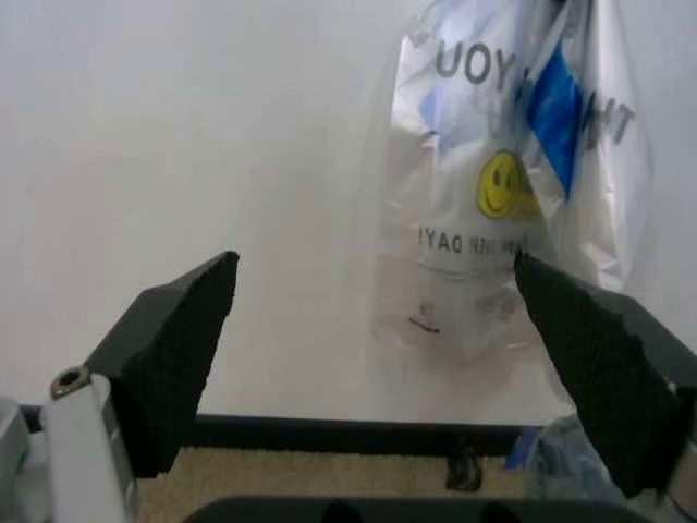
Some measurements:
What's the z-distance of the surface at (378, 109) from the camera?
410 mm

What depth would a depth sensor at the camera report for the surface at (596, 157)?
358 mm

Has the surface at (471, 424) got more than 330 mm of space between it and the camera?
yes

